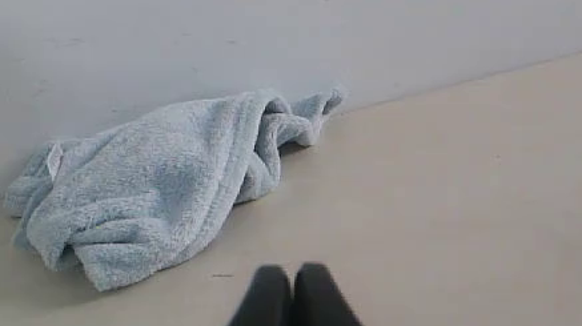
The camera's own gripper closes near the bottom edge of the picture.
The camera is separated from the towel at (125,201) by 20.9 in.
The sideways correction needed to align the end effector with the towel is 5.3 in to the left.
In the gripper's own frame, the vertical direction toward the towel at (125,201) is down.
